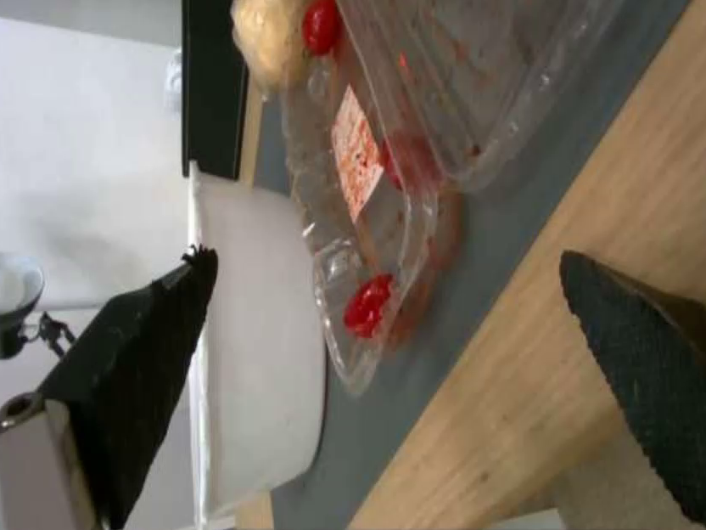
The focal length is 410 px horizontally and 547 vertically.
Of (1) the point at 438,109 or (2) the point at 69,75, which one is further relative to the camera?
(2) the point at 69,75

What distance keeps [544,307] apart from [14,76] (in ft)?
2.685

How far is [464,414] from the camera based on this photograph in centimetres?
18.2

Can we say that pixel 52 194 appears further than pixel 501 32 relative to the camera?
Yes

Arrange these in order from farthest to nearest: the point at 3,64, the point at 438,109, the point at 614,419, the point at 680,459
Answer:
the point at 3,64 > the point at 438,109 > the point at 614,419 > the point at 680,459

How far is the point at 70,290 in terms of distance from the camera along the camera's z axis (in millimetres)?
931

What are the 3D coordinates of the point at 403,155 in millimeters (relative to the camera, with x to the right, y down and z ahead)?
(23, -37, 186)

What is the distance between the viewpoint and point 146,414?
8.9 centimetres

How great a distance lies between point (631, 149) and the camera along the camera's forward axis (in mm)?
111

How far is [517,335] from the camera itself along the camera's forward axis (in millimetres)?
153

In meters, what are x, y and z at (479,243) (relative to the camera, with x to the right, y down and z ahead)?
(0.053, -0.007, 0.171)

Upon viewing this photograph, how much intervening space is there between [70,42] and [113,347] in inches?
29.23

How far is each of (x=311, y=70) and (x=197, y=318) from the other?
24.8 cm

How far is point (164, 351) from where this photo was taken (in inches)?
3.80

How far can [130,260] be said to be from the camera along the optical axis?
0.930 m

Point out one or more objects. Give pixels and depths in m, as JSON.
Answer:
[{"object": "tray", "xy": [428, 126], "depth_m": 0.185}]

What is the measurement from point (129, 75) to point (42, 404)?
2.477 ft

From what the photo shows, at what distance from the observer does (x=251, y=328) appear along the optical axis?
277 mm
